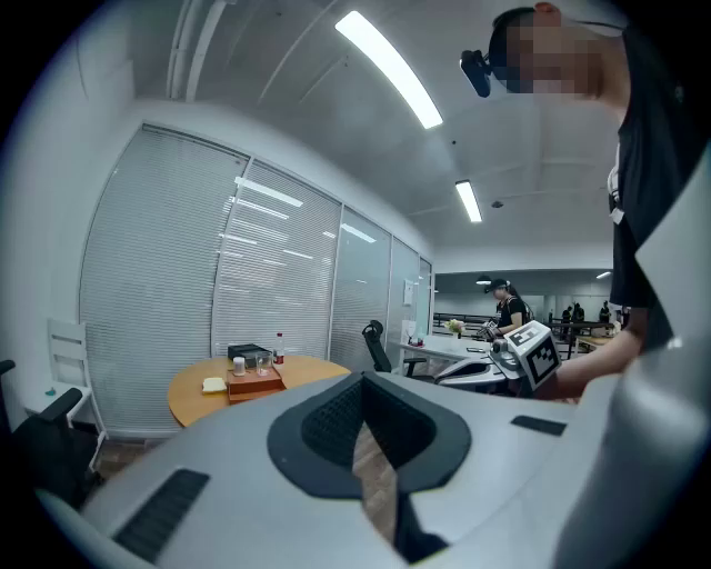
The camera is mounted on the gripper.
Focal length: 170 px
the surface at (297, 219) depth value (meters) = 1.51
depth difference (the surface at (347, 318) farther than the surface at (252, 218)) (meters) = 0.73
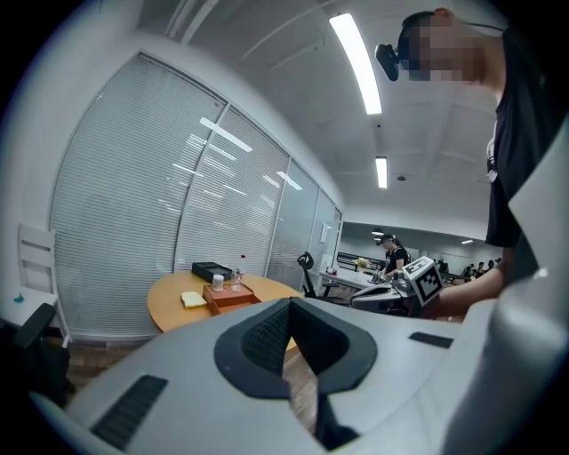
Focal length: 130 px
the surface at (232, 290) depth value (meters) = 0.68
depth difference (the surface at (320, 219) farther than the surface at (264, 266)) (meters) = 1.16
